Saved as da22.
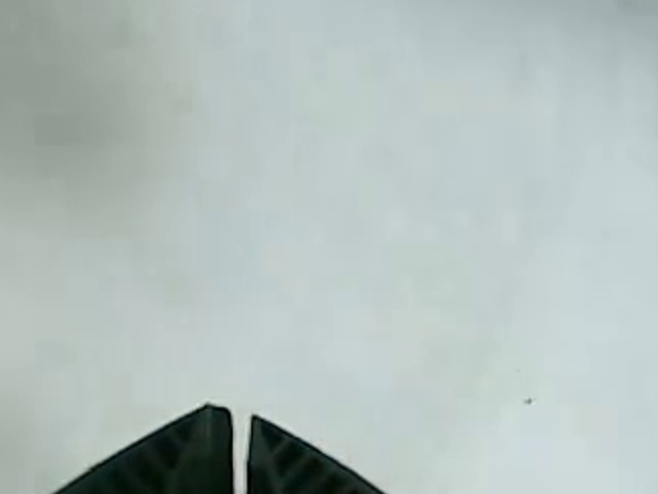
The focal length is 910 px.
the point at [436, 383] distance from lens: 18.6 cm.
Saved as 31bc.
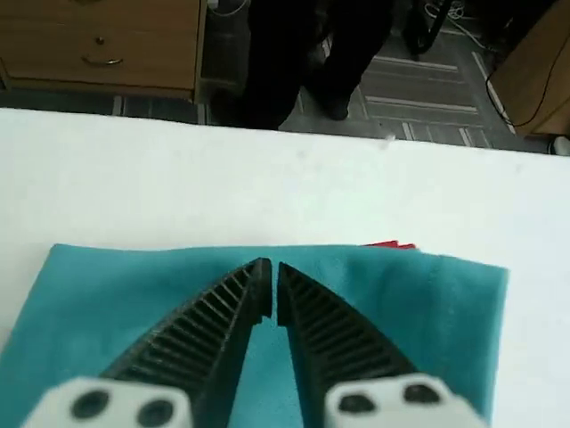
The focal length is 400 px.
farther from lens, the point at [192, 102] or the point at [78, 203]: The point at [192, 102].
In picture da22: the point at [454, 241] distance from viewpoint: 18.2 cm.
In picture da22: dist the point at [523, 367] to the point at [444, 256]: 2.9 cm.
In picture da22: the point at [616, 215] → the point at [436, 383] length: 4.9 cm.
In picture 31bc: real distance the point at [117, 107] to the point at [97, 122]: 107.3 cm.
